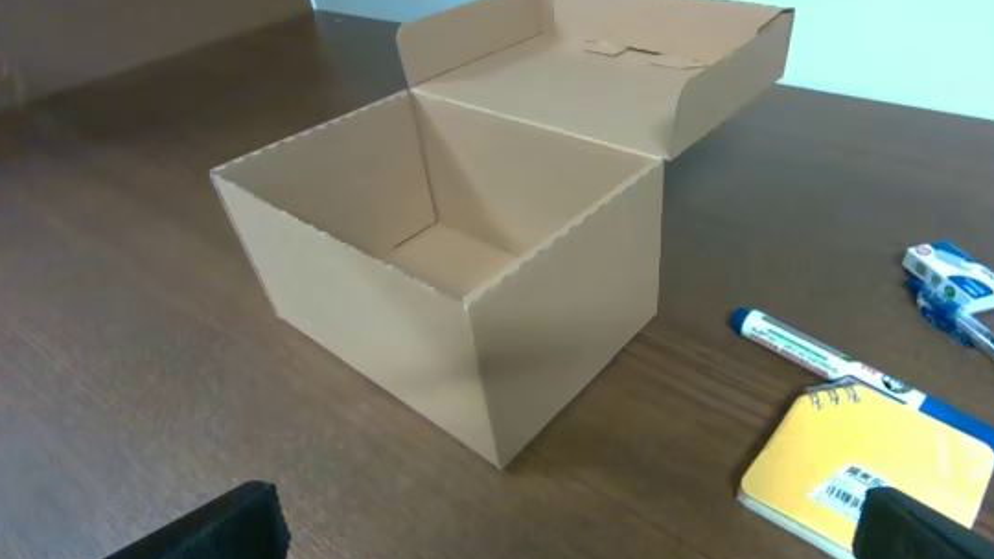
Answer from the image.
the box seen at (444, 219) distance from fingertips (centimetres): 37
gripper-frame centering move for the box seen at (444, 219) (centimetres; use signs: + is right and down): [-10, 6]
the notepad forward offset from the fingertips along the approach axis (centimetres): 14
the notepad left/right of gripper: right
